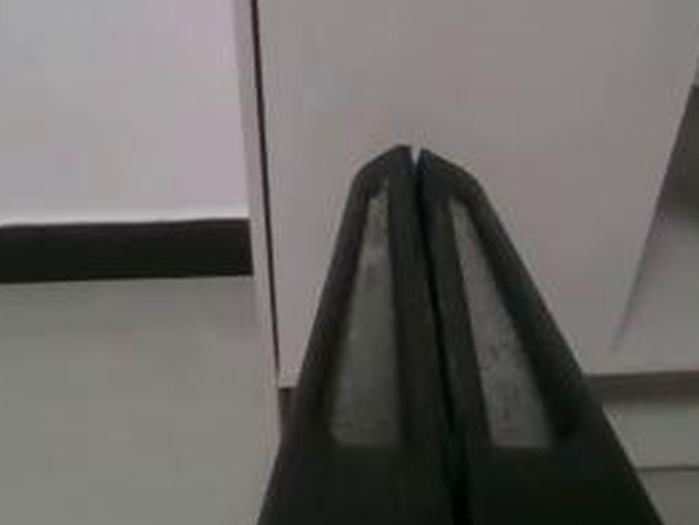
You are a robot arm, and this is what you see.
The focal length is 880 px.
Relative to the camera, point (12, 445) sits at a depth of 0.807 meters.
In the comparison between point (662, 84) and point (68, 322), the closer to the camera is point (662, 84).
The scene depth at point (277, 207) is 0.532 meters.
Checking point (215, 119) against point (563, 279), the farther from the camera turns out to be point (215, 119).
The picture puts point (245, 204) at a depth of 0.898 meters.
The distance of point (215, 119) from point (277, 207) is about 0.325 meters.
The distance from point (662, 84) to point (68, 322) is 0.636 meters.
